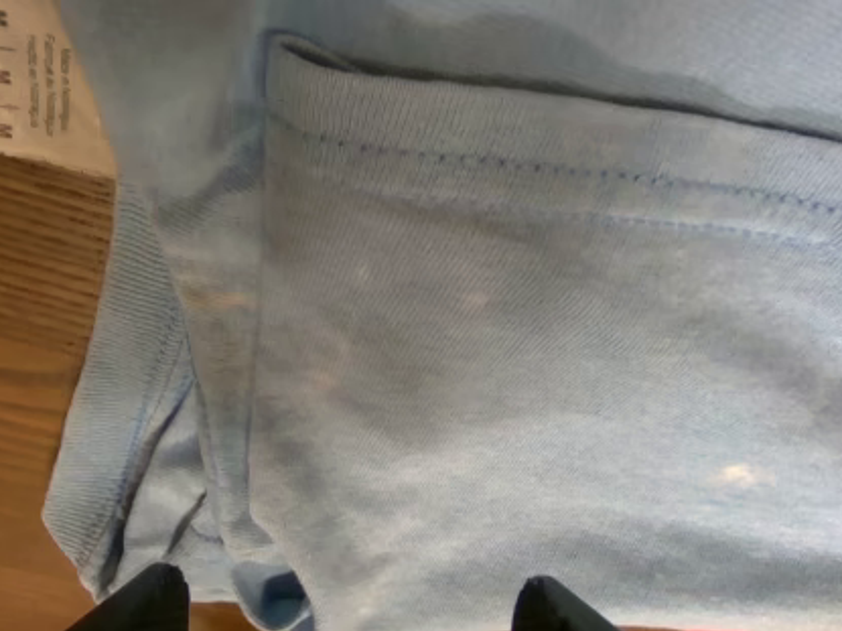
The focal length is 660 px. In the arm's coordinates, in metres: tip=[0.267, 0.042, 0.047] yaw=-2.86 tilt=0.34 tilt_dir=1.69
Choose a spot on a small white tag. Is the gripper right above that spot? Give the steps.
Small white tag: pixel (31, 102)
Spot straight below the gripper: (367, 336)
Offset right in the image ≈ -0.054 m
Offset up in the image ≈ 0.047 m
Image right, in the arm's axes = (cos(yaw), sin(yaw)) = (cos(-2.86), sin(-2.86)) = (-0.961, -0.278)
Image up, in the arm's axes = (-sin(yaw), cos(yaw)) = (0.278, -0.961)
Move = offset right * image right + offset up * image up = -0.054 * (-0.961, -0.278) + 0.047 * (0.278, -0.961) = (0.065, -0.030) m
Goal = tip + move = (0.267, 0.042) + (0.065, -0.030) = (0.332, 0.012) m
Length of the move = sqrt(0.065^2 + (-0.030)^2) = 0.072 m
Lined up (within 0.02 m)? 0.072 >= 0.02, so no
